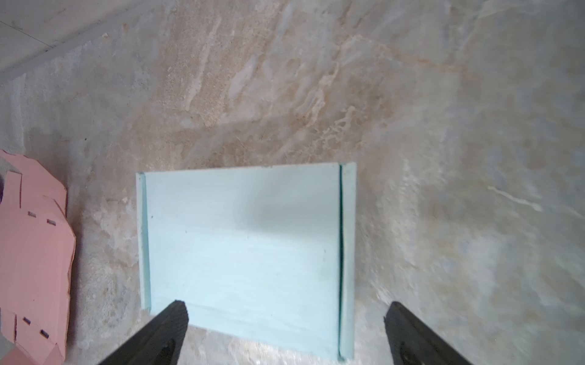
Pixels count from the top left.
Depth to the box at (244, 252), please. about 13.5cm
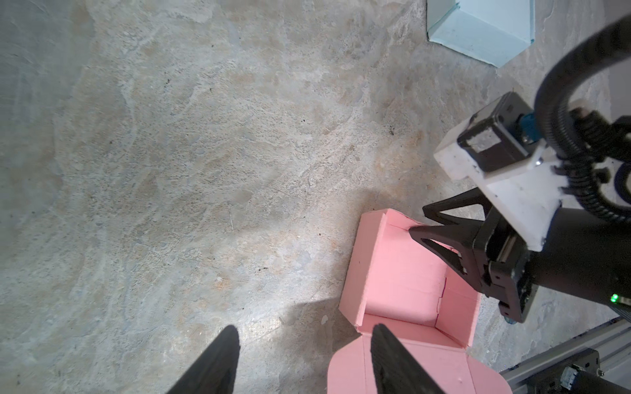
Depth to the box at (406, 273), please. about 26.8cm
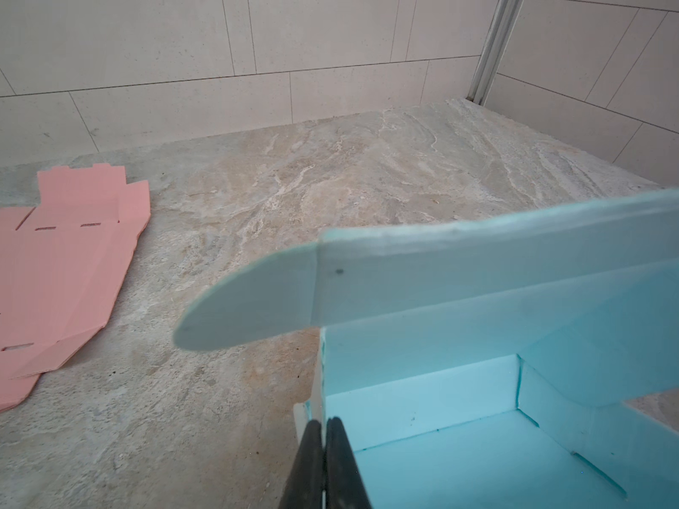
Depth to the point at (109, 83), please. about 41.5cm
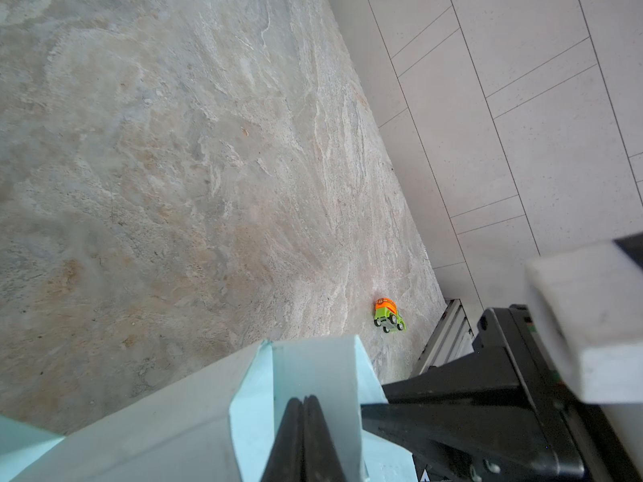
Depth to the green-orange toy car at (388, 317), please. about 39.9cm
